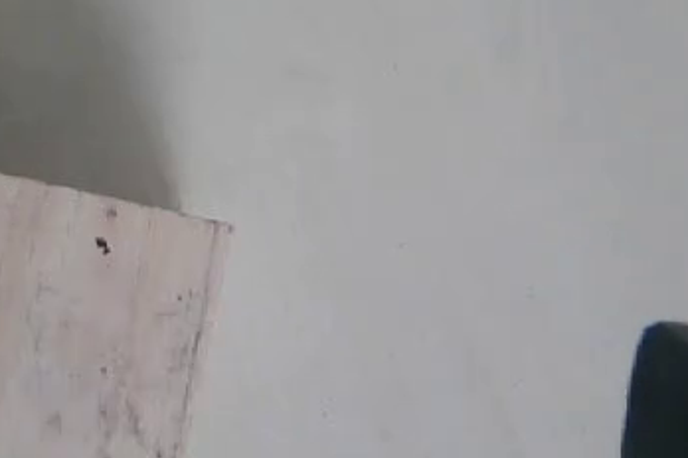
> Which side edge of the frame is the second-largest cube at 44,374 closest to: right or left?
left
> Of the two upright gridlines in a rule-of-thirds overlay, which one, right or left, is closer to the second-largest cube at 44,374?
left
